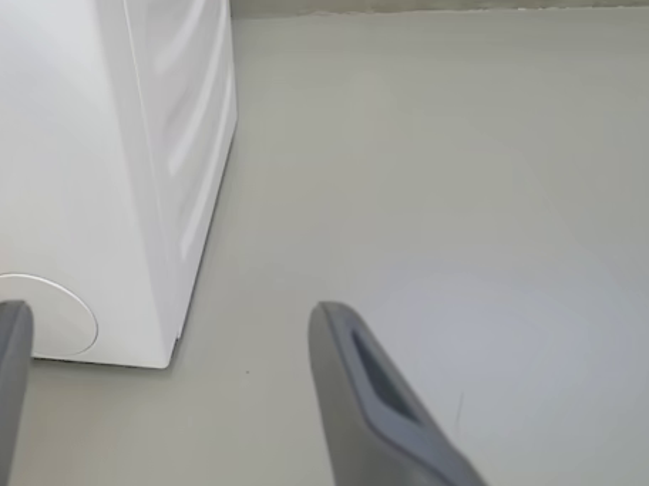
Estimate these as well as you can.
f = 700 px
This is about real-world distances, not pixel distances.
Estimate the distance that separates the spot at [50, 431] and the spot at [504, 101]. -> They're about 64.4 cm apart.
Quick one: depth of the spot at [450, 324]? -> It's 63.2 cm away.
How far is the spot at [504, 101] from where the picture was taken? -> Depth: 90.1 cm.
